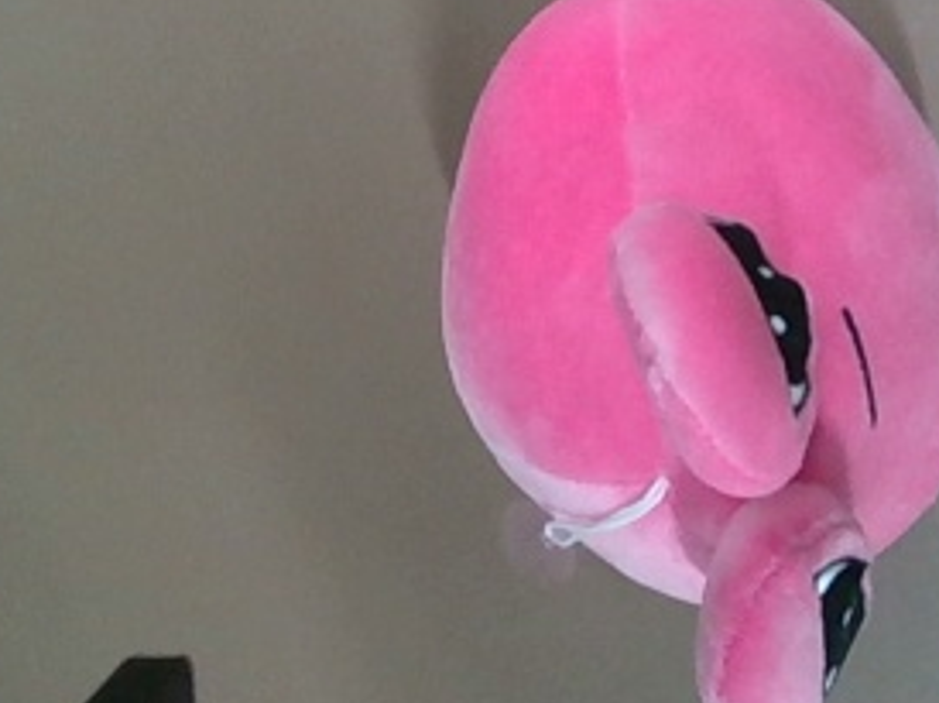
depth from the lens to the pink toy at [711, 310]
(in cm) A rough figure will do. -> ~26 cm
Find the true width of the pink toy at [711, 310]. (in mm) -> ~144 mm
